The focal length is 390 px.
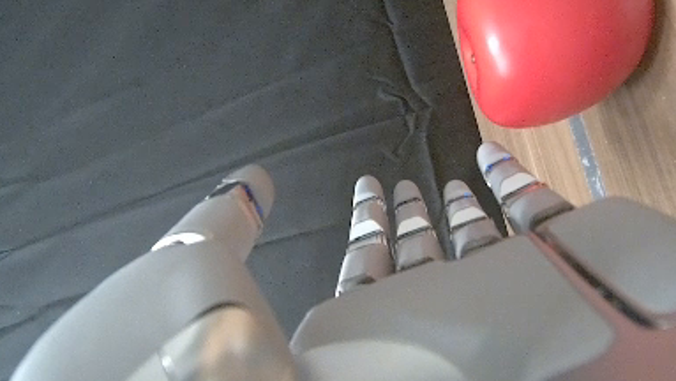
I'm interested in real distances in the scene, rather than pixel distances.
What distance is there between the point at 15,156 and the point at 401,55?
0.60 metres

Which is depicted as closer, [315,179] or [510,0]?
[510,0]

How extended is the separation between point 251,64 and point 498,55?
0.47m

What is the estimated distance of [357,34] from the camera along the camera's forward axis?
0.54 m

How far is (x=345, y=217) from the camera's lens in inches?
19.81

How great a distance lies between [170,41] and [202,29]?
0.173 ft

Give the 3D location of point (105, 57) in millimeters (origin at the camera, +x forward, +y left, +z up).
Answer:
(628, 359, 192)

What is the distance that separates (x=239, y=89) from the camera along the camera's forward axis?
565 millimetres

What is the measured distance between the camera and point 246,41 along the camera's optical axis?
575mm

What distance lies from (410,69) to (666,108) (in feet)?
1.24

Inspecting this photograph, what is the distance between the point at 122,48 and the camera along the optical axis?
0.62 metres

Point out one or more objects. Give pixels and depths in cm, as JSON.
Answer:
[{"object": "ball", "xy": [555, 29], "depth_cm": 13.9}]

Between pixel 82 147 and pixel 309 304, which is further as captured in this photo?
pixel 82 147

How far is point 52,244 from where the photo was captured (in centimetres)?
59.2

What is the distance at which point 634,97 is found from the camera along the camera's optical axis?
173 mm

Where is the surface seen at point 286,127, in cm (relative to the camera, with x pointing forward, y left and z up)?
(53.8, 6.8, 7.9)

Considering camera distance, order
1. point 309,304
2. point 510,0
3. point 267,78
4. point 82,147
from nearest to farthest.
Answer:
point 510,0 → point 309,304 → point 267,78 → point 82,147

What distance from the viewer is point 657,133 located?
0.16 meters
